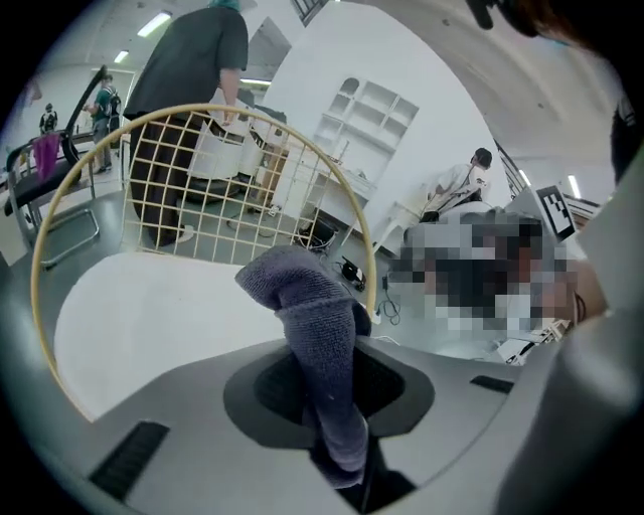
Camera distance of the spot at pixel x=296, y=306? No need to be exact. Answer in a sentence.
Relative to the camera, the spot at pixel x=296, y=306 sits at a depth of 7 cm.
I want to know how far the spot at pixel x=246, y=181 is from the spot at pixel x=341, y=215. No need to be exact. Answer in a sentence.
In the real scene, the spot at pixel x=246, y=181 and the spot at pixel x=341, y=215 are separated by 137 cm, point to point.
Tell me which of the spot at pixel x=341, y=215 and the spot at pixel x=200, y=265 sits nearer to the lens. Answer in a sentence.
Between the spot at pixel x=341, y=215 and the spot at pixel x=200, y=265, the one more in the foreground is the spot at pixel x=200, y=265.
